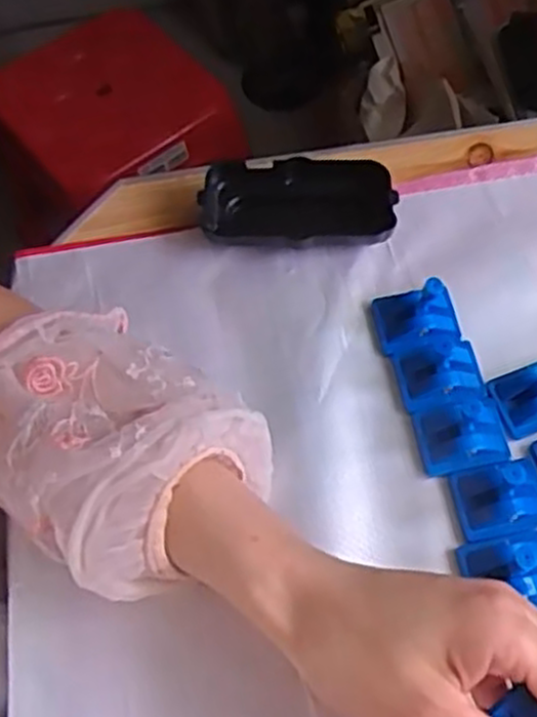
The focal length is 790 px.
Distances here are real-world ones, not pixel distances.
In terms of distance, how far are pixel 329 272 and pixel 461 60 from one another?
0.859 meters

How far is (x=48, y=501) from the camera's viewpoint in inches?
13.22

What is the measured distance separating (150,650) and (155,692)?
0.017m

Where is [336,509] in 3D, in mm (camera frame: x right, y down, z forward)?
(35, 72, 398)

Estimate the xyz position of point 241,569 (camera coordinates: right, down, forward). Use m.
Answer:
(-0.009, 0.083, 0.334)

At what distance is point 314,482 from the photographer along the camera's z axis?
1.324ft

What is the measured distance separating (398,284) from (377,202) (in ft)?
0.162

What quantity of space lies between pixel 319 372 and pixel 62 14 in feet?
4.936

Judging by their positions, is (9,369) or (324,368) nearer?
(9,369)

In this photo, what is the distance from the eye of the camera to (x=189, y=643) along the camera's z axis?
0.371 metres

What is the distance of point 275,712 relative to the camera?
14.05 inches

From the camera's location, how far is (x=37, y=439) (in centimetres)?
33.9

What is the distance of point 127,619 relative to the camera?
14.88 inches

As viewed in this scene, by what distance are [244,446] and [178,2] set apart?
142.5 centimetres

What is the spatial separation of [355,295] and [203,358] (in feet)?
0.303

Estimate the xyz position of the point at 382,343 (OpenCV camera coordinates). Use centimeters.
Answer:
(6.4, -1.0, 42.9)

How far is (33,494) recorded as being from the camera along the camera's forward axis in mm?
336

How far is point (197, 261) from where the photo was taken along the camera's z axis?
0.462 m

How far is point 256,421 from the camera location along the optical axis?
37.5cm
